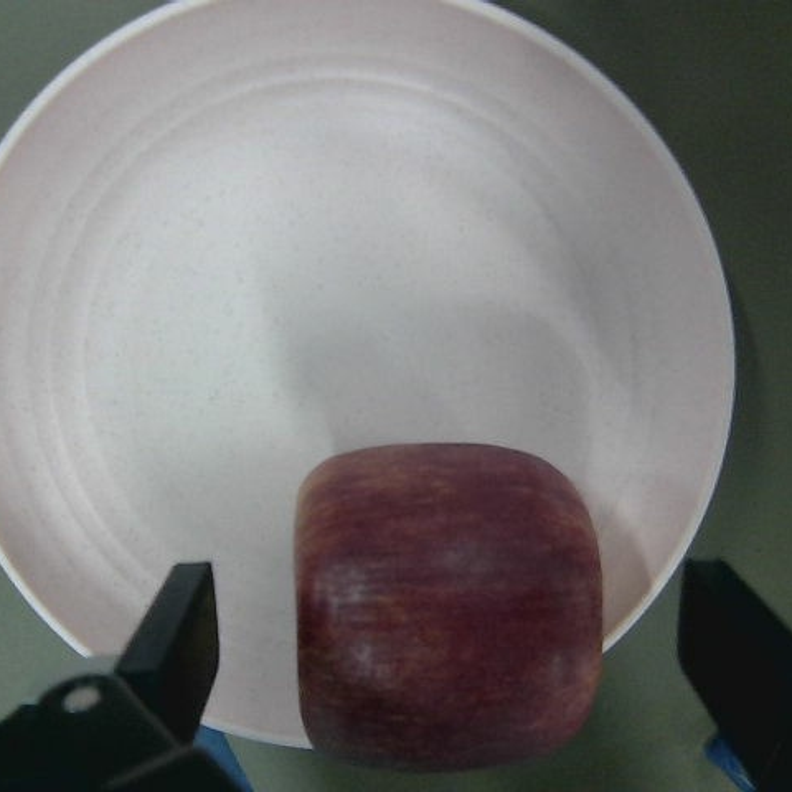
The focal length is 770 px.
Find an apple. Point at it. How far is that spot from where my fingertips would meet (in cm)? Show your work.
Where the fingertips would meet: at (446, 580), depth ≈ 15.9 cm
Apple: at (449, 568), depth ≈ 15.0 cm
Ahead = object depth - fingertip depth = 15.0 - 15.9 = -0.9 cm
Right of the fingertips ≈ 0.0 cm
Down from the fingertips ≈ -0.5 cm
Distance = √(ahead² + right² + down²) = √((-0.9)² + 0.0² + (-0.5)²) = 1.0 cm
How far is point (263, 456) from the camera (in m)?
0.219
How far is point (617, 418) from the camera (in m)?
0.211
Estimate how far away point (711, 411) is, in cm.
19.2
